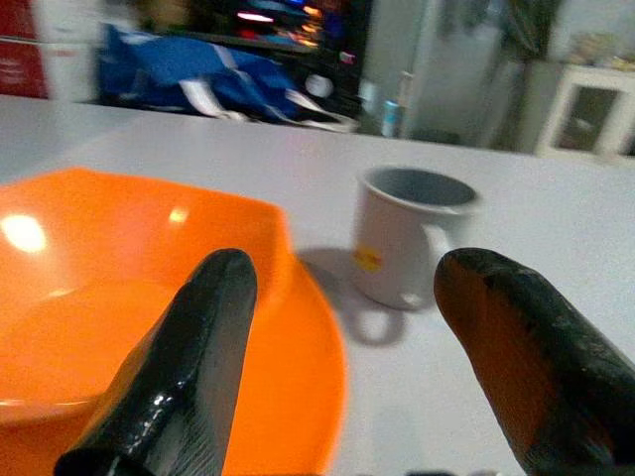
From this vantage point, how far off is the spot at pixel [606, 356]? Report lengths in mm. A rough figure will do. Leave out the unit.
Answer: 60
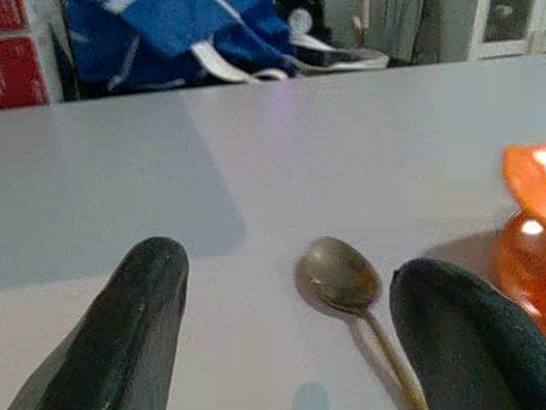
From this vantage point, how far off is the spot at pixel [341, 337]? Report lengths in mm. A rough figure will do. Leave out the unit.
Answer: 242
